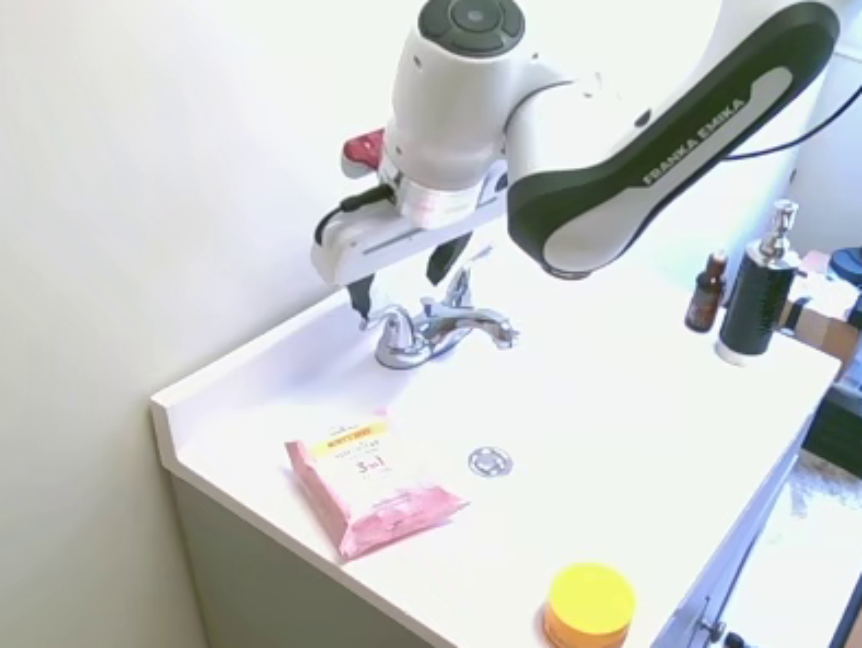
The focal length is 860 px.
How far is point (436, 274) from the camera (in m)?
0.887
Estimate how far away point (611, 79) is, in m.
0.654
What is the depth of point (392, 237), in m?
0.743
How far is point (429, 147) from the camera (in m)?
0.638
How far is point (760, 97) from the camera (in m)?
0.539
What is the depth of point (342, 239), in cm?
70.0
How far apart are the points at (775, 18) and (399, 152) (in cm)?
29.5
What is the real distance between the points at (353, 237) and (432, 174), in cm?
8.7
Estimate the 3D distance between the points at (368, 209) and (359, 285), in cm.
10.9
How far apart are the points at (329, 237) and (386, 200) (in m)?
0.055
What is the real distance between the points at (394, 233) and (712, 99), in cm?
31.1
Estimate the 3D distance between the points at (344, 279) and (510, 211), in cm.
19.9
